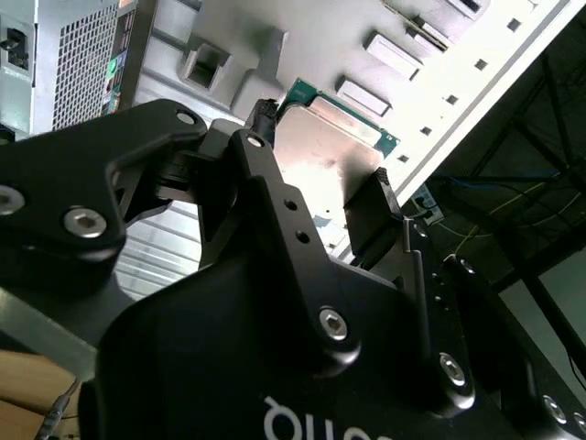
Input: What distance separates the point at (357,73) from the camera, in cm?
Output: 34.9 centimetres or so.
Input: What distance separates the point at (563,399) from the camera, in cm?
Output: 9.0 centimetres or so.
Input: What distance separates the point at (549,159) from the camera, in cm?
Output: 110.1 centimetres or so.
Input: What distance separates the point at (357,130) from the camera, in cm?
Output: 14.0 centimetres or so.
